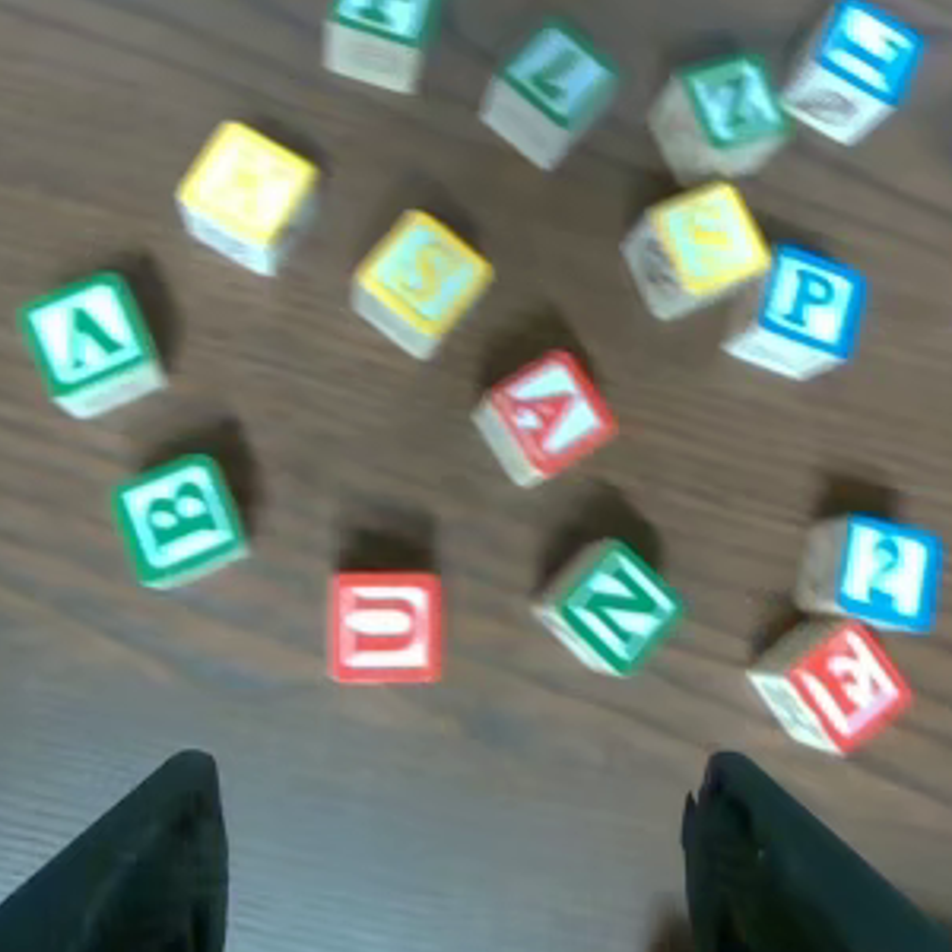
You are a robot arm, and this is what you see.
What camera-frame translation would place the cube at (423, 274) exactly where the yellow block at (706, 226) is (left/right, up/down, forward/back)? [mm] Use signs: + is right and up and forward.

[89, 18, 14]

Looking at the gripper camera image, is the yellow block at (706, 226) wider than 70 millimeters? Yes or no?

No.

